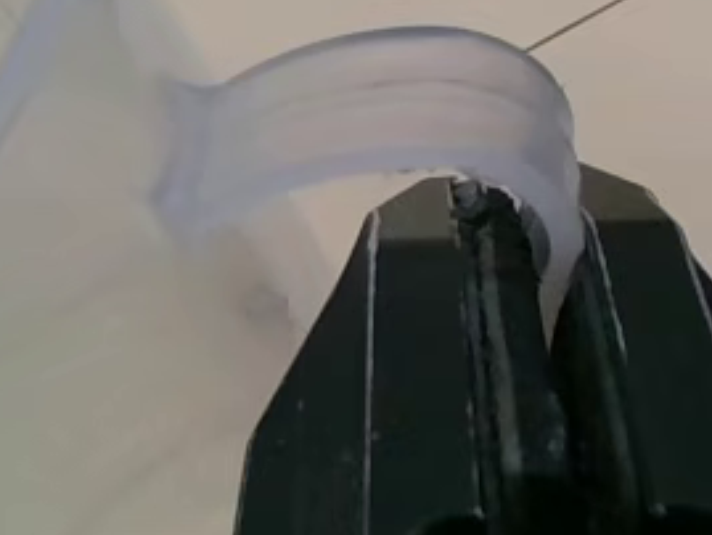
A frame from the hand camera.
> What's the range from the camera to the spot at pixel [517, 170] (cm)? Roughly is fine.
8
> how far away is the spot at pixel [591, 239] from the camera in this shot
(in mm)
71
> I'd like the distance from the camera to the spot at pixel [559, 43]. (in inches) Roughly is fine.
10
